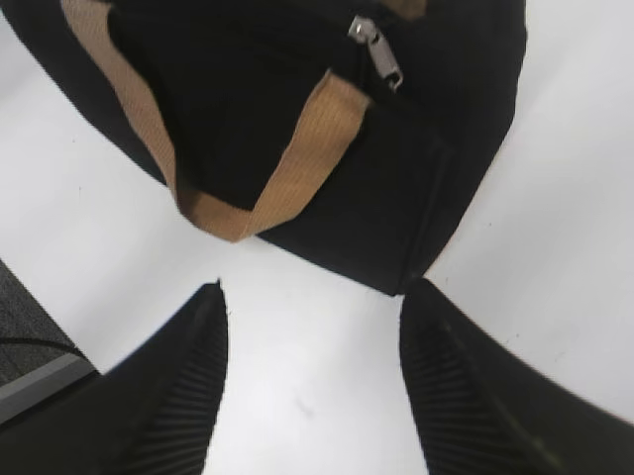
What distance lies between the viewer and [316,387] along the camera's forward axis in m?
0.36

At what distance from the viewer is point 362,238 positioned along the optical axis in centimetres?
30.4

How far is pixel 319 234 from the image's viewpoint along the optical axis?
12.64 inches

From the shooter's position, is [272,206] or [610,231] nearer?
[272,206]

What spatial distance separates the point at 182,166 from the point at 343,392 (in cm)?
19.9

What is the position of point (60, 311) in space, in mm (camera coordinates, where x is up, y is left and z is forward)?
(-77, 217, 413)

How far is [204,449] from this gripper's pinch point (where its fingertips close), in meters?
0.04

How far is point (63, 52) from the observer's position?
269 mm

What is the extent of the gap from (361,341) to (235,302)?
105 millimetres

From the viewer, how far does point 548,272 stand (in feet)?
1.17

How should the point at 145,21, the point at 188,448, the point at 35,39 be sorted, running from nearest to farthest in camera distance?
the point at 188,448 < the point at 145,21 < the point at 35,39

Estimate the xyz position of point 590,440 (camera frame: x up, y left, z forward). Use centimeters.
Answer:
(-2.7, -3.3, 6.0)

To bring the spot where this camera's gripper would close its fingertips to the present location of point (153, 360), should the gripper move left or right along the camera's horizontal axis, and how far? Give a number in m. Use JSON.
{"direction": "left", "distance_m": 0.027}

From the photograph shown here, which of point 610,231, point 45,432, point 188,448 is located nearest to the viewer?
point 45,432

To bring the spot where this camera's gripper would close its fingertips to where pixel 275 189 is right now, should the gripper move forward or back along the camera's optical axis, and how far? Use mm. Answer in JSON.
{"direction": "forward", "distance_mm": 163}

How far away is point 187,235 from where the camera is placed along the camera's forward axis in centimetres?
41.0

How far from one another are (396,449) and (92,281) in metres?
0.28

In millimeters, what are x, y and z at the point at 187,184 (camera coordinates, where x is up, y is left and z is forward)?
(24, 89, 330)

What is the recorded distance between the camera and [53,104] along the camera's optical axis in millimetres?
457

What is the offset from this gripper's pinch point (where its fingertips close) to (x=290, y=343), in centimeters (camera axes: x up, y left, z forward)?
(-7.1, 2.1, 25.5)

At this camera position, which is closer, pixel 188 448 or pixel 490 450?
pixel 490 450

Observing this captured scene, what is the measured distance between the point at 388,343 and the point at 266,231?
124 millimetres

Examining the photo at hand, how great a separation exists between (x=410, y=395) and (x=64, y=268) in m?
0.39

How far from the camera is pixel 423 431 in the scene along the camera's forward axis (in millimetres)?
104

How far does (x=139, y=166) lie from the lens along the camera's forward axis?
1.321 ft

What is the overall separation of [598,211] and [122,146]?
356mm
